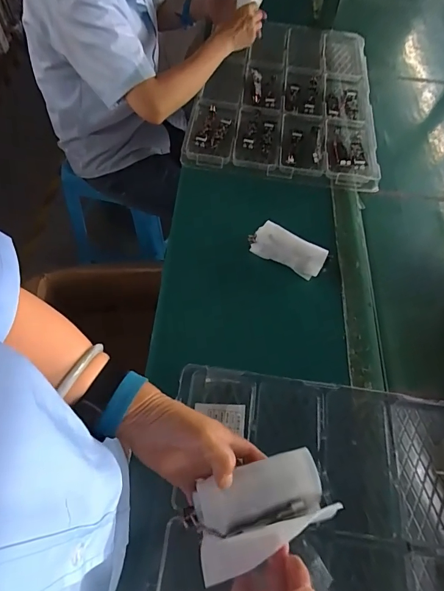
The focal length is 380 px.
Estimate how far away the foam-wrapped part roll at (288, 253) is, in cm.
64.5
